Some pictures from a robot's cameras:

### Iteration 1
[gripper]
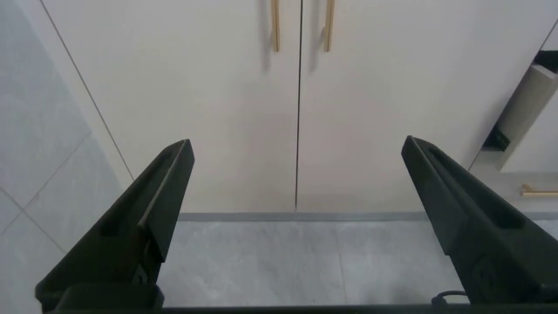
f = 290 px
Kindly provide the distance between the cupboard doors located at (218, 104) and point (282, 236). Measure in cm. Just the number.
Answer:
46.5
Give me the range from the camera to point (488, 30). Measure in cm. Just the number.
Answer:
43.7

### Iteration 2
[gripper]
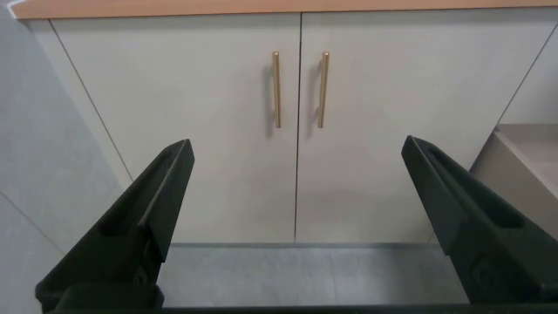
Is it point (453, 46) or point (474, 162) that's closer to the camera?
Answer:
point (453, 46)
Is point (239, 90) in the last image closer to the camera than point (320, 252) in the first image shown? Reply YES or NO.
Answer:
YES.
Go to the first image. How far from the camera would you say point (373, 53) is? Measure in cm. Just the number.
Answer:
46.2
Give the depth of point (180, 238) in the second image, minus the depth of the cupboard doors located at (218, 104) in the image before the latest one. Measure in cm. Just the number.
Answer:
31.5
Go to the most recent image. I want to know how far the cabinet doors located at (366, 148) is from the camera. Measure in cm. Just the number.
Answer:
59.4
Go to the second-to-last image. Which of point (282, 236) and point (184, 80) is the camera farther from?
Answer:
point (282, 236)
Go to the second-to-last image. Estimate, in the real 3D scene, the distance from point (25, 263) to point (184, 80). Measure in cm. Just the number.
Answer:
39.5
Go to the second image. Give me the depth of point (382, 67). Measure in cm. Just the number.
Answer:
46.7
